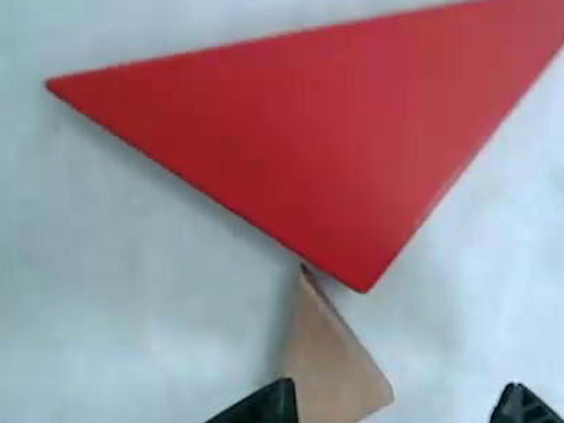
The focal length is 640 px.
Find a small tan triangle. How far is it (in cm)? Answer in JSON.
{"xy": [329, 374], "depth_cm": 13.5}
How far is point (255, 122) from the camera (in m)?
0.116
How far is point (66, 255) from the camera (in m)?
0.133
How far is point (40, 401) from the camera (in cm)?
14.7
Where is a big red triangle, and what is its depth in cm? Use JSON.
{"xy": [332, 135], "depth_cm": 11.7}
